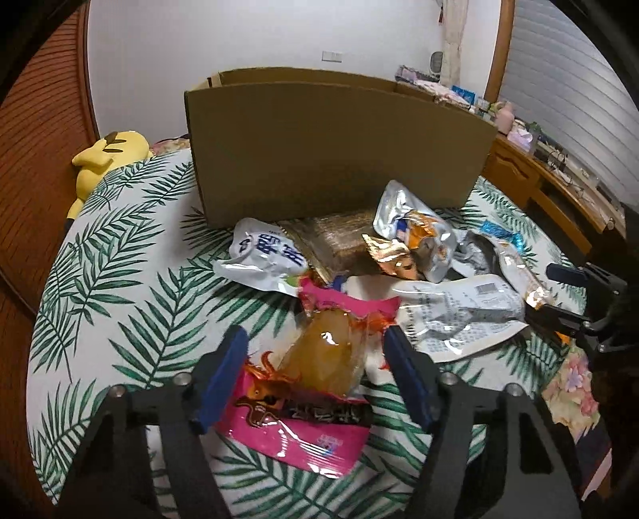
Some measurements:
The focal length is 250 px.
How far does the surface at <412, 361> sit from the surface at <171, 107>?
A) 372.0 cm B) 208.9 cm
B)
Given 200 cm, is the surface at <521, 202> nearer the camera than that?
A) No B) Yes
B)
For the surface at <316, 303> and the surface at <127, 196>, whose distance to the camera is larger?
A) the surface at <316, 303> B) the surface at <127, 196>
B)
Figure out whether the surface at <205, 406> or the surface at <412, 361> is nearer the camera.
A) the surface at <412, 361> B) the surface at <205, 406>
B)
How far from the camera would you say the surface at <493, 126> is?
A) 18.3 cm B) 36.1 cm
A)
Range to the surface at <171, 107>?
A) 214.0 cm B) 132.9 cm C) 82.5 cm D) 344.7 cm
B)
